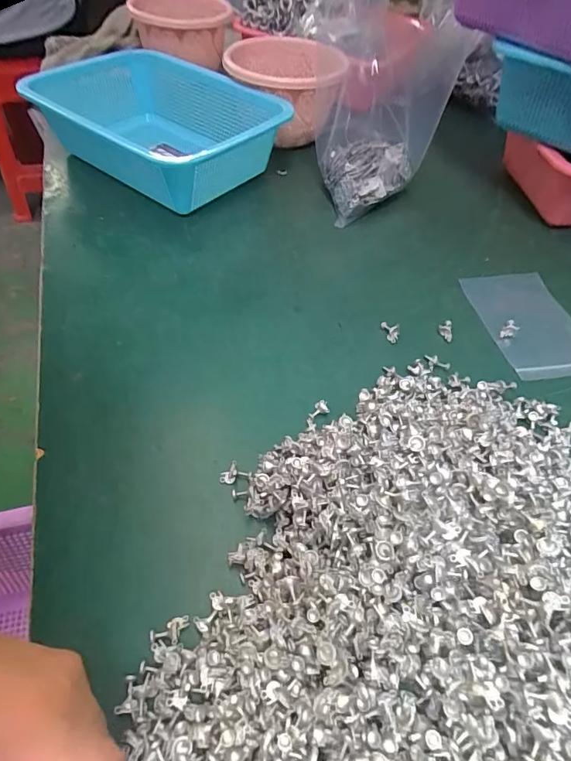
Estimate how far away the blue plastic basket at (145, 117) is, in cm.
50.1
